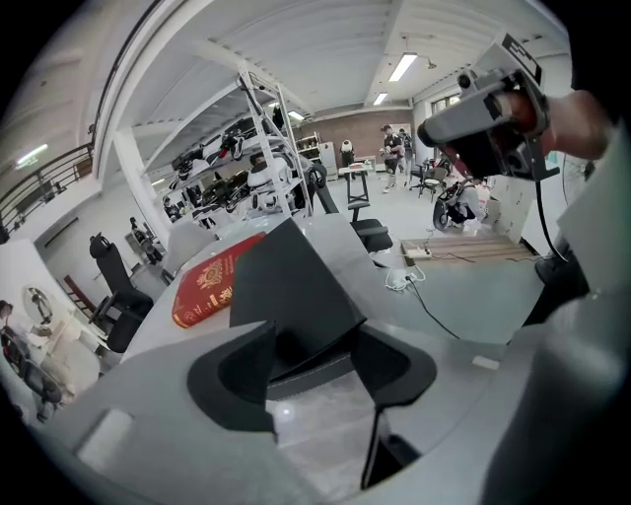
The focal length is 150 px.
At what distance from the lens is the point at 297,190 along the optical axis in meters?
1.70

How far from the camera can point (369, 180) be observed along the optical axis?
4.86 meters

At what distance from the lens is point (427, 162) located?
342.5cm

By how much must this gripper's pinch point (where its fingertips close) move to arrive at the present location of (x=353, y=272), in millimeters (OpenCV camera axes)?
(70, -6, 180)

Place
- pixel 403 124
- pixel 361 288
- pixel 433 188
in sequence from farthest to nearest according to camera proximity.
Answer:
pixel 403 124 > pixel 433 188 > pixel 361 288

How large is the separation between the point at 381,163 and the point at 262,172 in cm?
556.8

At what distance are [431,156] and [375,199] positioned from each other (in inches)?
121.10

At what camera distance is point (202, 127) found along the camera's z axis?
102.5cm

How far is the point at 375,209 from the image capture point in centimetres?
286.8

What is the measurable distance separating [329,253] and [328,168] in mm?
5782

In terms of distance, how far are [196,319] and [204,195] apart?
1.57 m

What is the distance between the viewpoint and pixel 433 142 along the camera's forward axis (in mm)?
92

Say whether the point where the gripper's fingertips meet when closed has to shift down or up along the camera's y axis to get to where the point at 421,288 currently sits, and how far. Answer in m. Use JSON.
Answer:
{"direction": "down", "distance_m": 0.267}

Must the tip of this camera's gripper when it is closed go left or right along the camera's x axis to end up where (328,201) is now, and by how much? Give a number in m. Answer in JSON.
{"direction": "right", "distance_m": 0.103}

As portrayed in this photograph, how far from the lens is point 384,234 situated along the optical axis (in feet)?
3.90

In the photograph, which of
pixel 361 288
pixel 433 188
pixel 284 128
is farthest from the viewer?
pixel 433 188

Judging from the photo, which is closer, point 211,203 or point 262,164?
point 262,164

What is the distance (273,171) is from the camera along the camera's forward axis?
0.94 m

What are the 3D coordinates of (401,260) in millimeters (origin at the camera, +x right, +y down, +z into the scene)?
(954, 129, 1492)

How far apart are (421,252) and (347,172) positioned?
2294 millimetres

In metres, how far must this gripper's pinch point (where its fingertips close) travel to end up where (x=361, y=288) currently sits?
0.16

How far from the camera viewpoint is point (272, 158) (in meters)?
0.90

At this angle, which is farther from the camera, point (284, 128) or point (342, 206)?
point (342, 206)

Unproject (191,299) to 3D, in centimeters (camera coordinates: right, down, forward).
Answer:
(-26.1, 10.7, 25.5)

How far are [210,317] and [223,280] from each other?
0.09m

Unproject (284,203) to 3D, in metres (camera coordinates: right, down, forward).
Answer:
(-0.228, -0.344, 1.086)

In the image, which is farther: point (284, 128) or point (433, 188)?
point (433, 188)
